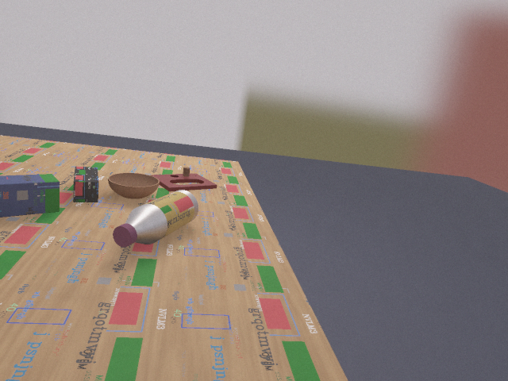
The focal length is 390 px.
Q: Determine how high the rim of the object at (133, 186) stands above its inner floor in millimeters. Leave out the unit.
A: 24
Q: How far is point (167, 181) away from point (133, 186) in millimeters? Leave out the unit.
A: 150
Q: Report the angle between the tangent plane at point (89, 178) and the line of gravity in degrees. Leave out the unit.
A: 89
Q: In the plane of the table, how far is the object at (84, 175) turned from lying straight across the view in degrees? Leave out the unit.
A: 68
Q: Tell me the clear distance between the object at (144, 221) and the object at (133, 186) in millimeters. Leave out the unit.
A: 84
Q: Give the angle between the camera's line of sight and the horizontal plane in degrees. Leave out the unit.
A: 16
